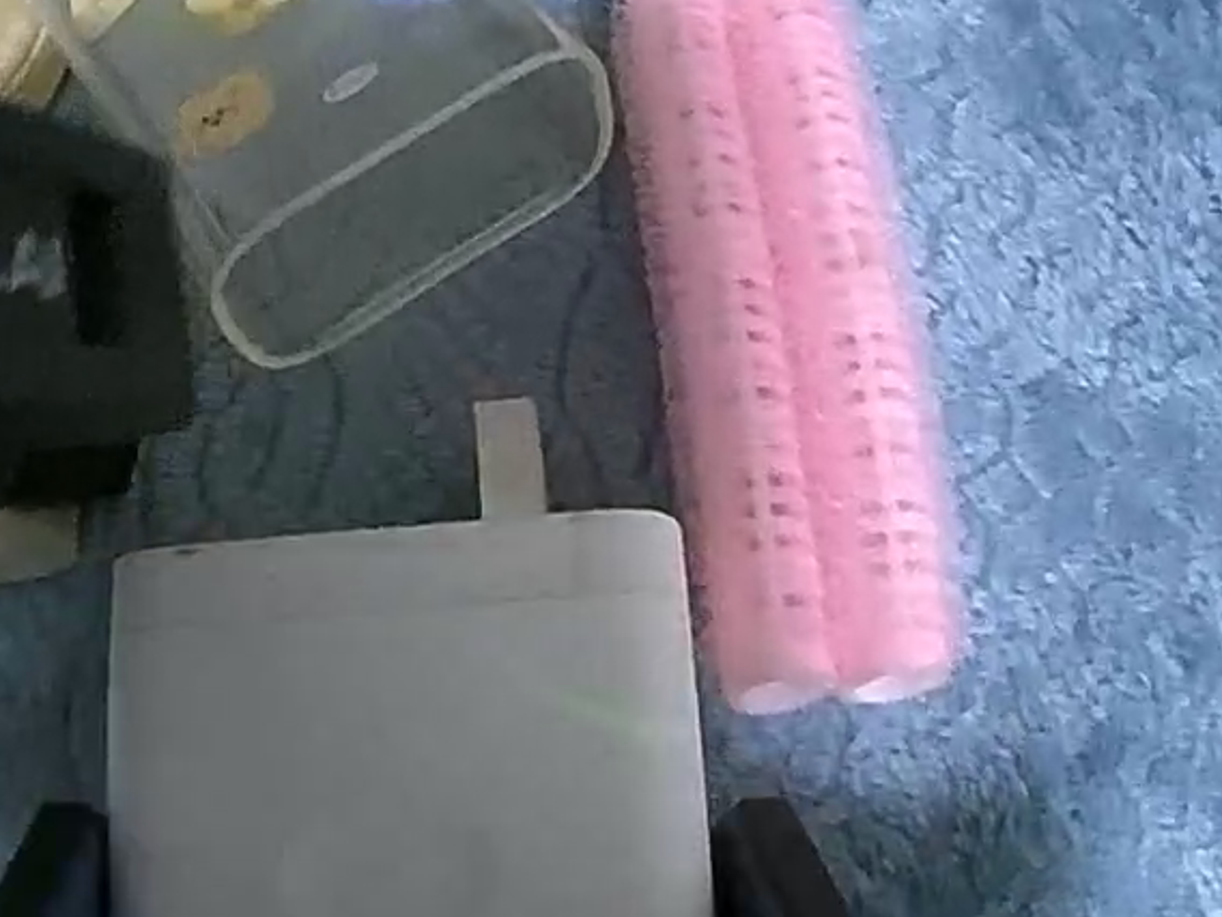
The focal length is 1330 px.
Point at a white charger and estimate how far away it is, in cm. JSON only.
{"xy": [405, 769], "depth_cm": 10.8}
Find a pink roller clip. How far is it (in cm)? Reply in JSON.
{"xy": [801, 399], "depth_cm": 12.0}
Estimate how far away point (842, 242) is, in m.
0.123
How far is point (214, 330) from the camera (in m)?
0.157
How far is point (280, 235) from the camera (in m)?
0.131
